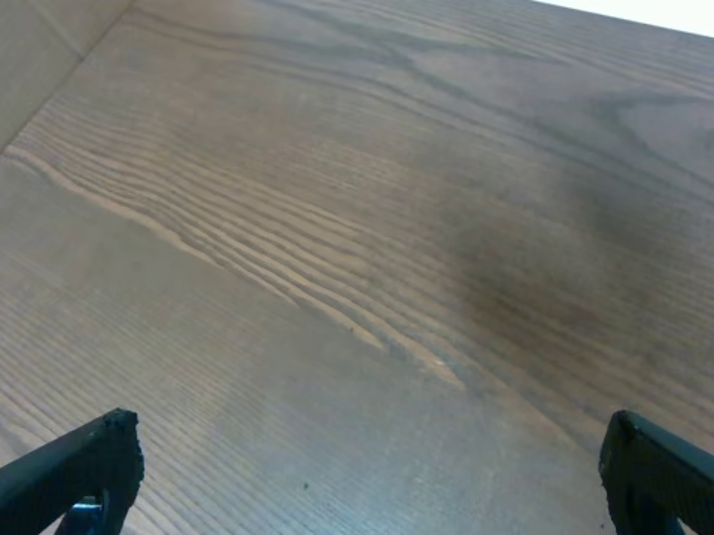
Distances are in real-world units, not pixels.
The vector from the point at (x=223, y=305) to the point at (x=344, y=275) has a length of 3.8 inches.
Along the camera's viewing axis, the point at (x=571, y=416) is 11.8 inches out.
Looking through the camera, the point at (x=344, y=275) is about 14.4 inches away.
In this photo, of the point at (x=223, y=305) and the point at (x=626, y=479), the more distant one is the point at (x=223, y=305).
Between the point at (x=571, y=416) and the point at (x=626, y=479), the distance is 9.5 inches.
